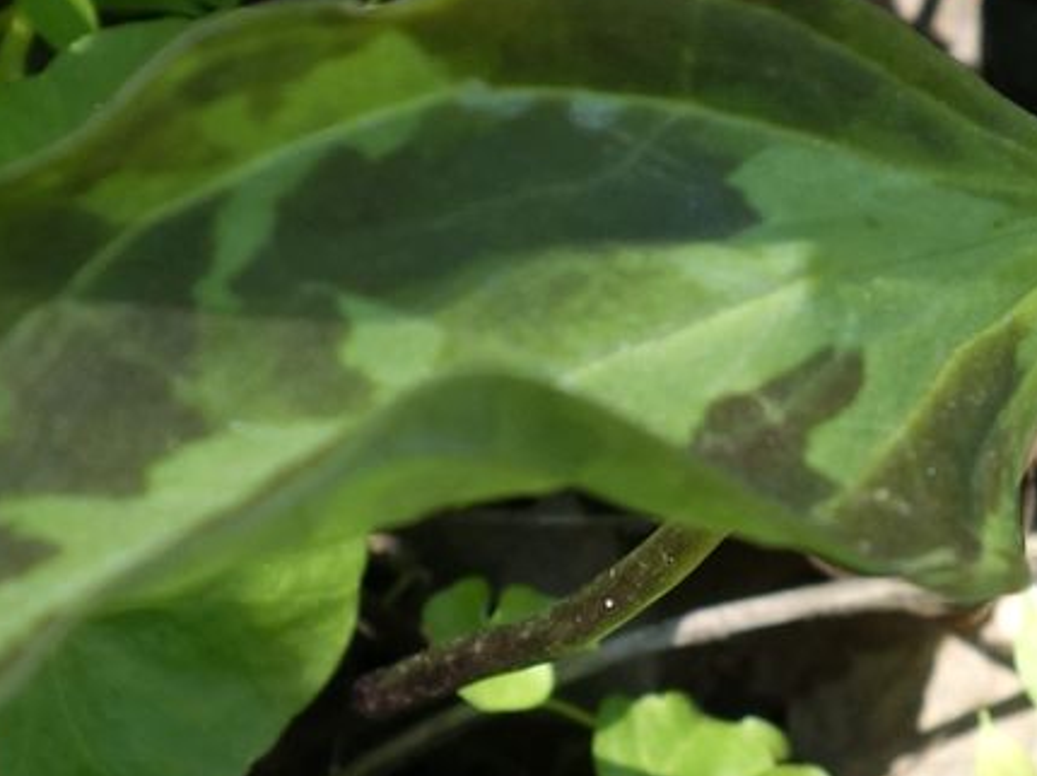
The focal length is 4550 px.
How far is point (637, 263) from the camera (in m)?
0.311
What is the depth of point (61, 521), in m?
0.278
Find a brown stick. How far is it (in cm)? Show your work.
Location: (538, 630)
Edges: (360, 714), (715, 545)
Apparent size = sqrt((715 - 360)^2 + (714 - 545)^2) = 393 px
Physical size ≈ 3.2 cm
Depth = focal length * physical size / apparent size = 4550 * 3.2 / 393 = 37.0 cm
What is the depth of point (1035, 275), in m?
0.332
